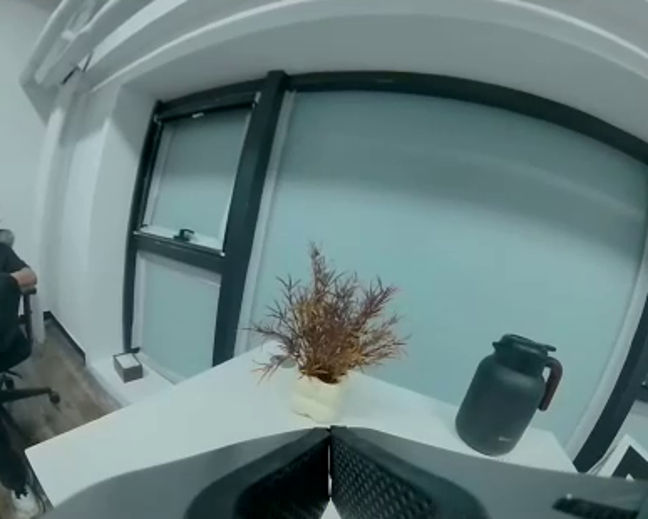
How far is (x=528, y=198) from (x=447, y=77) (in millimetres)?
531

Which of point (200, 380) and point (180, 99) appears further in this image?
point (180, 99)

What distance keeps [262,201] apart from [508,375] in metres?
1.100

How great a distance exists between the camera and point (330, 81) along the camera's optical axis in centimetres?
98.7

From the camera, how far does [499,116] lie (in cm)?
79.6

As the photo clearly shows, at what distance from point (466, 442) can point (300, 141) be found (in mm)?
1201

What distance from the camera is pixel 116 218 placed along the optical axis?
1378 millimetres

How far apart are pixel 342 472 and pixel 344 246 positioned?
0.943 meters

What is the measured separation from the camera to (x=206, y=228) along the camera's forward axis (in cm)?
130.3

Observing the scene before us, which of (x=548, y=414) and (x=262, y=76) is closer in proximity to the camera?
(x=548, y=414)

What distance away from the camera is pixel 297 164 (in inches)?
43.42

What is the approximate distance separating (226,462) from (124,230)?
6.233 ft

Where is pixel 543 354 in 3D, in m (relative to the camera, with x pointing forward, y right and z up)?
(0.338, 0.389, -0.153)

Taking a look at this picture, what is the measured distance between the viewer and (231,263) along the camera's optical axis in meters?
1.106

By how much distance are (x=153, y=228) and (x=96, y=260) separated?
424 mm

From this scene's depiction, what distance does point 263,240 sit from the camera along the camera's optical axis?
1.155 m

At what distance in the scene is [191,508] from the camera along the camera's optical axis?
0.131ft

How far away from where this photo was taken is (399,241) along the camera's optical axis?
93.0 cm

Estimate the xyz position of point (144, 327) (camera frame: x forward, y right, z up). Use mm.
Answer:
(1533, -1272, -439)

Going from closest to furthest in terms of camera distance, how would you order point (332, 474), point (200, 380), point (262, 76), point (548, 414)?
point (332, 474) → point (200, 380) → point (548, 414) → point (262, 76)

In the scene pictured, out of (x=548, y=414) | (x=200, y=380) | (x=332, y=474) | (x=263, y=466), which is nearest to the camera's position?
(x=263, y=466)

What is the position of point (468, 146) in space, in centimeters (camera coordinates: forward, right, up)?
(84.3, 52.3, 43.4)

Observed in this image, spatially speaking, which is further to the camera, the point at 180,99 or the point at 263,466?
the point at 180,99
